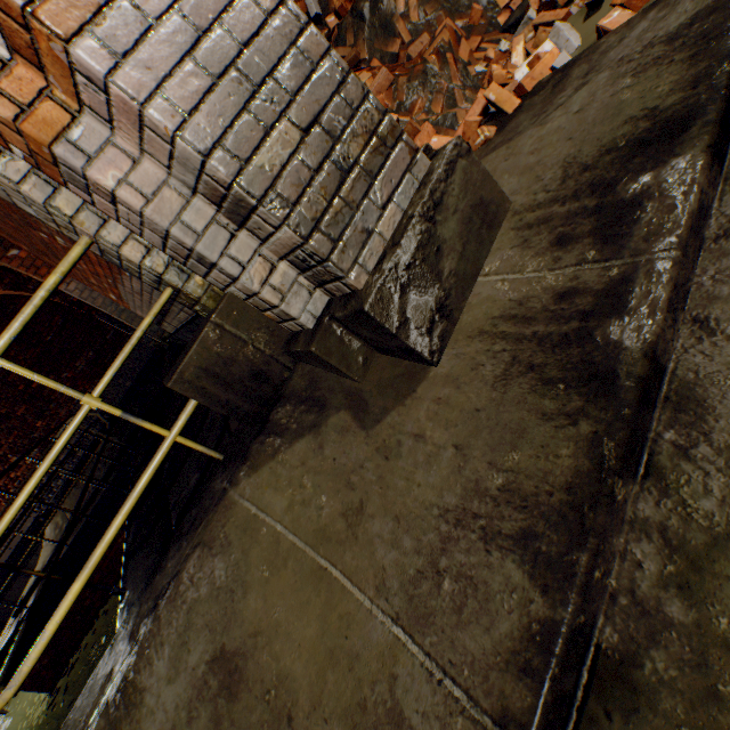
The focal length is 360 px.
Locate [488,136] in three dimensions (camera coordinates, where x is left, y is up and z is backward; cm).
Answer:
(-77, 143, -228)

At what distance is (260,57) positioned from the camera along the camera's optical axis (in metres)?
1.17

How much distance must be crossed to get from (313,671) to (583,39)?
3.70m

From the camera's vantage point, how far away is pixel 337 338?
1.53 m

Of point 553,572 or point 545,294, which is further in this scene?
point 545,294

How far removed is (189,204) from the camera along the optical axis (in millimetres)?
1328

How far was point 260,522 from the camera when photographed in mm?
1498

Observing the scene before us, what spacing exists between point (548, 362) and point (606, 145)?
100 centimetres

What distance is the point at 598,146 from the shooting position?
147 cm

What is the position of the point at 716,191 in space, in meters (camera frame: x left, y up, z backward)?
(-1.11, 0.55, -1.15)

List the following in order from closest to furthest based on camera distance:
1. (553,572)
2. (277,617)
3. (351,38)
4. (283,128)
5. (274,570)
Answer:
(553,572)
(283,128)
(277,617)
(274,570)
(351,38)

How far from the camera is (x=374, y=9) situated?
3.71 metres

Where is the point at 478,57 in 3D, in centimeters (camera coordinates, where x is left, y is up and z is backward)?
(-106, 288, -342)

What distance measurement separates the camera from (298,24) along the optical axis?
1229mm

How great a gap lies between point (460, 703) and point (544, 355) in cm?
93

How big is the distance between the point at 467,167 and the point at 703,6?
112 cm

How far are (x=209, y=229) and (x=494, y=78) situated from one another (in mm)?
2845

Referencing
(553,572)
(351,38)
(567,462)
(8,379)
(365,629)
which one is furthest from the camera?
(8,379)

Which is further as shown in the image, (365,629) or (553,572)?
(365,629)

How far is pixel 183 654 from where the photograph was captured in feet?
4.54

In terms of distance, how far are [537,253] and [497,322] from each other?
1.04 feet

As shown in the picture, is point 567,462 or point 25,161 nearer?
point 567,462

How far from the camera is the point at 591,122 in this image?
158 centimetres
